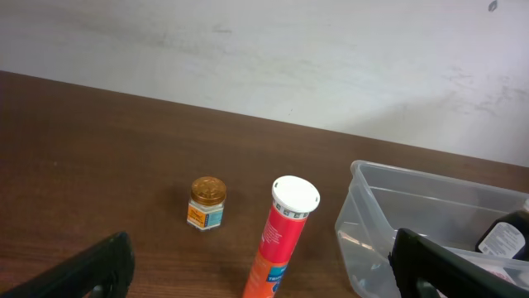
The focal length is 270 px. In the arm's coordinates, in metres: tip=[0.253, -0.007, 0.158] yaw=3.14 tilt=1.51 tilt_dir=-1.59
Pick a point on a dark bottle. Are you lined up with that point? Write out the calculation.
Dark bottle: pixel (504, 241)
Going straight down, the gripper lands: below the image
Error right in the image ≈ 0.346 m
Error up in the image ≈ 0.175 m
Image right, in the arm's axes = (cos(yaw), sin(yaw)) = (cos(3.14), sin(3.14)) = (-1.000, 0.002)
Image up, in the arm's axes = (-sin(yaw), cos(yaw)) = (-0.002, -1.000)
Move = error right × image right + error up × image up = 0.346 × (-1.000, 0.002) + 0.175 × (-0.002, -1.000) = (-0.346, -0.174) m
Target = tip + move = (0.253, -0.007) + (-0.346, -0.174) = (-0.093, -0.181) m
Length of the move = √((-0.346)² + (-0.174)²) = 0.387 m
Lined up (within 0.02 m)? 0.387 ≥ 0.02, so no
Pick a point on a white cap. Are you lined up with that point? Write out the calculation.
White cap: pixel (294, 193)
Going straight down, the gripper lands: below the image
Error right in the image ≈ 0.029 m
Error up in the image ≈ 0.079 m
Image right, in the arm's axes = (cos(yaw), sin(yaw)) = (cos(3.14), sin(3.14)) = (-1.000, 0.002)
Image up, in the arm's axes = (-sin(yaw), cos(yaw)) = (-0.002, -1.000)
Move = error right × image right + error up × image up = 0.029 × (-1.000, 0.002) + 0.079 × (-0.002, -1.000) = (-0.029, -0.079) m
Target = tip + move = (0.253, -0.007) + (-0.029, -0.079) = (0.224, -0.086) m
Length of the move = √((-0.029)² + (-0.079)²) = 0.084 m
Lined up (within 0.02 m)? 0.084 ≥ 0.02, so no
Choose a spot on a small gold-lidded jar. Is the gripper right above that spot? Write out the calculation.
Small gold-lidded jar: pixel (208, 187)
Going straight down, the gripper lands: below the image
Error right in the image ≈ -0.036 m
Error up in the image ≈ 0.176 m
Image right, in the arm's axes = (cos(yaw), sin(yaw)) = (cos(3.14), sin(3.14)) = (-1.000, 0.002)
Image up, in the arm's axes = (-sin(yaw), cos(yaw)) = (-0.002, -1.000)
Move = error right × image right + error up × image up = -0.036 × (-1.000, 0.002) + 0.176 × (-0.002, -1.000) = (0.036, -0.176) m
Target = tip + move = (0.253, -0.007) + (0.036, -0.176) = (0.289, -0.183) m
Length of the move = √(0.036² + (-0.176)²) = 0.180 m
Lined up (within 0.02 m)? 0.180 ≥ 0.02, so no
